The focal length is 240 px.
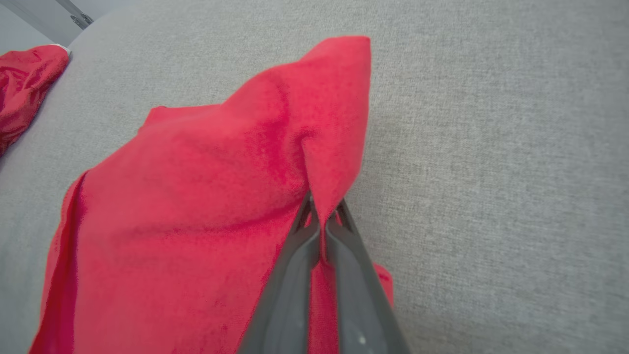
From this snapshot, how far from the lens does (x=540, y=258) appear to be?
10.6 cm

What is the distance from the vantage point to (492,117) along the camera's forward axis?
0.135 m

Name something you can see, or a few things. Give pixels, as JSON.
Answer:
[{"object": "garment", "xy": [172, 221]}]

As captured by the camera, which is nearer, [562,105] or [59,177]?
[562,105]

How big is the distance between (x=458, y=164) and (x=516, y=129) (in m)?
0.037

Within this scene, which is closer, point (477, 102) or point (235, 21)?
point (477, 102)

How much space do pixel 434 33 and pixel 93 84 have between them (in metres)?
0.376

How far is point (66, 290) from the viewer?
0.503 ft

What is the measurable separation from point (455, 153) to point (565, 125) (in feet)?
0.189

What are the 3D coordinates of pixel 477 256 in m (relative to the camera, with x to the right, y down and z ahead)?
(0.077, 0.038, 0.113)

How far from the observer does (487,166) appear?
126 millimetres

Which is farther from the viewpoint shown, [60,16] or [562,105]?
[60,16]

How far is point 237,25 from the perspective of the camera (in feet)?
0.801

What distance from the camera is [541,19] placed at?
0.154 meters

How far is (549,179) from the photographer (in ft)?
0.381

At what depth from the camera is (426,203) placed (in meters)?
0.128

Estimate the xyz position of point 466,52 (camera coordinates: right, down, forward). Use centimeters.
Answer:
(10.0, -8.1, 15.7)

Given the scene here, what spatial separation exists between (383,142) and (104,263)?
182 mm
